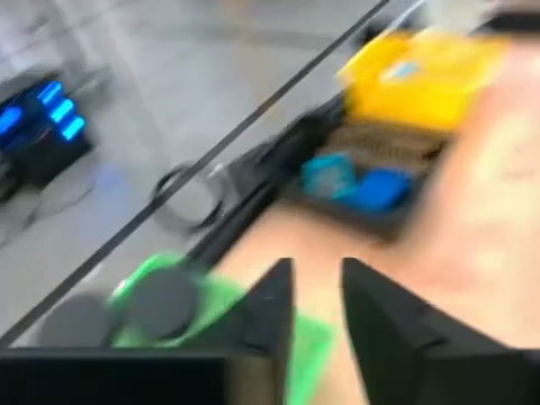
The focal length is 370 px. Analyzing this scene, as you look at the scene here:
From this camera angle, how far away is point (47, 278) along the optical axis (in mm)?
1540

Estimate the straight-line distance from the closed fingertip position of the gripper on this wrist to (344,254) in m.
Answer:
0.213

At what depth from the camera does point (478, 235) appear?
299 mm

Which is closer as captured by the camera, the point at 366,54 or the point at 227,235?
the point at 227,235

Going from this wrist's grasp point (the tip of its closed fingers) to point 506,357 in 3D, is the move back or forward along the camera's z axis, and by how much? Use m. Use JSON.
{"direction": "back", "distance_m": 0.071}

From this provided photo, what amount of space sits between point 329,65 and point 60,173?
180.6 centimetres

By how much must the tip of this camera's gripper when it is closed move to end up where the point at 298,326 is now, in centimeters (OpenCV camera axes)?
(0.4, 5.4, 10.8)

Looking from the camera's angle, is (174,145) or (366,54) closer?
(366,54)

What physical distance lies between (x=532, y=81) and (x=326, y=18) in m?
3.005

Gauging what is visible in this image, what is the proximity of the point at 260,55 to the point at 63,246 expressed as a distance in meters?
1.948

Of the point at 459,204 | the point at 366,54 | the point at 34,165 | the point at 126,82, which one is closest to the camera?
the point at 459,204

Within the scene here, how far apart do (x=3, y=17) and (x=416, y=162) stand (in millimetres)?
3280

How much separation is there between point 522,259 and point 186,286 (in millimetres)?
255

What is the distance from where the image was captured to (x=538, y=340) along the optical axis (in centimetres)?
23.2

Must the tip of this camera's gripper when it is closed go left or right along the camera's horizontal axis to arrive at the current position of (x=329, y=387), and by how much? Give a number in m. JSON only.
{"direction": "right", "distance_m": 0.026}

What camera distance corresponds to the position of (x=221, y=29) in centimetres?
342.0

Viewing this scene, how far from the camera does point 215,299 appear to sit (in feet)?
0.807

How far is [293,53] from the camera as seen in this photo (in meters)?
2.723

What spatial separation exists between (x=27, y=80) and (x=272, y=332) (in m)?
2.447

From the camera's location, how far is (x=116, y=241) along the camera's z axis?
1.614 m

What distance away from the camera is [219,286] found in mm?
248

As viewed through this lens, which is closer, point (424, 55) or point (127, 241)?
point (424, 55)

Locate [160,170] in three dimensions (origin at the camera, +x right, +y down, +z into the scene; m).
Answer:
(-0.576, -0.169, 1.944)

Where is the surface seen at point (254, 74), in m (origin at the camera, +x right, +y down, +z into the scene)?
(-0.104, -0.897, 2.574)

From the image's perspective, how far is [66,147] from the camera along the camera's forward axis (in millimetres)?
2126

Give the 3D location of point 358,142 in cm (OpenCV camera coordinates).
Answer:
(9.2, -6.2, 37.5)

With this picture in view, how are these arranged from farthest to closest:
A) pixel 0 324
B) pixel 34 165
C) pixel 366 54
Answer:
1. pixel 34 165
2. pixel 0 324
3. pixel 366 54
